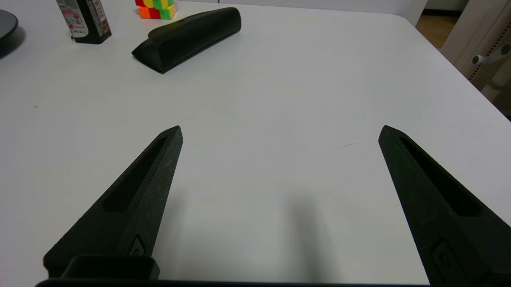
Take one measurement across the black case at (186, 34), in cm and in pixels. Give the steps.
Real span ≈ 5.0 cm
Edges: (178, 20), (197, 53)
Span in pixels = √((197 − 178)² + (53 − 20)²) = 38 px
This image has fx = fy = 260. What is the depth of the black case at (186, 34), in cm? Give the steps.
Distance from the camera = focal length × real span / span in pixels = 260 × 5.0 / 38 = 34.2 cm
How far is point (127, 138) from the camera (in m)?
0.242
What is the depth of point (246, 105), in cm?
29.4
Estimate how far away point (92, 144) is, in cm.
23.3
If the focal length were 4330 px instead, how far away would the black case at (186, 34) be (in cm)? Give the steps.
Distance from the camera = focal length × real span / span in pixels = 4330 × 5.0 / 38 = 569.7 cm
